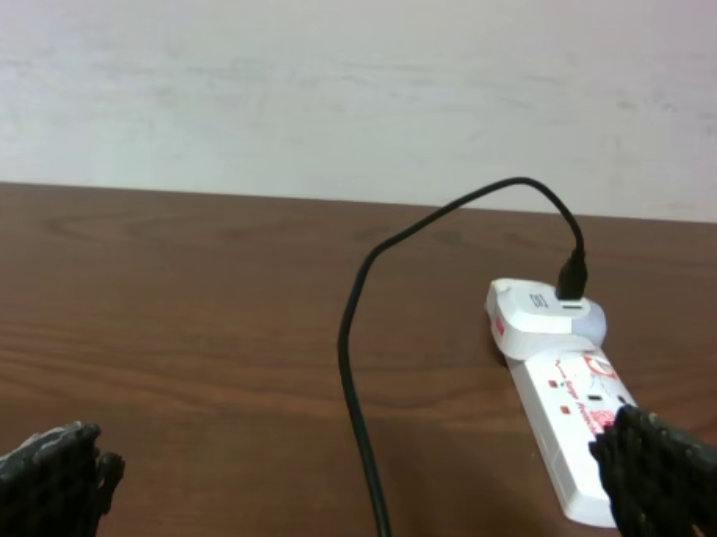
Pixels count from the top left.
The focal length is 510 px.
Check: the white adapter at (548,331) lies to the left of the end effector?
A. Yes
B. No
B. No
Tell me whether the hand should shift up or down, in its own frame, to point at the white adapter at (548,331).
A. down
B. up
A. down
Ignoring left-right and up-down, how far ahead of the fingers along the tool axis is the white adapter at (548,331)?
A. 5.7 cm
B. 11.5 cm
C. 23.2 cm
C. 23.2 cm
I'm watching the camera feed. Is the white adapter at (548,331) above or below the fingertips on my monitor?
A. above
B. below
A. above
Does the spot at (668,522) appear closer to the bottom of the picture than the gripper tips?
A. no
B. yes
B. yes
